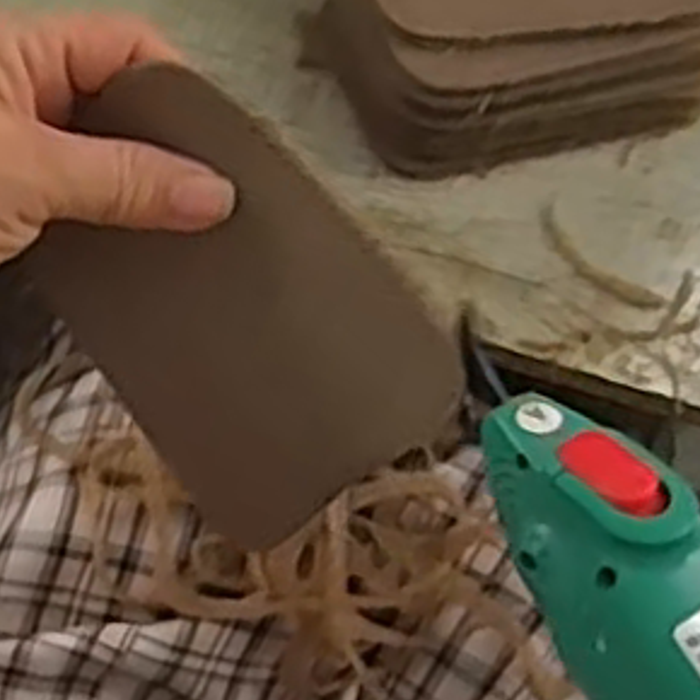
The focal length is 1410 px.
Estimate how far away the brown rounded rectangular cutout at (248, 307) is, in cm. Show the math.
Endpoints: (85, 97), (366, 480)
Real size ≈ 12.0 cm
Size in pixels = sqrt((366 - 85)^2 + (480 - 97)^2) = 475 px
Depth = focal length * real size / size in pixels = 1410 * 12.0 / 475 = 35.6 cm
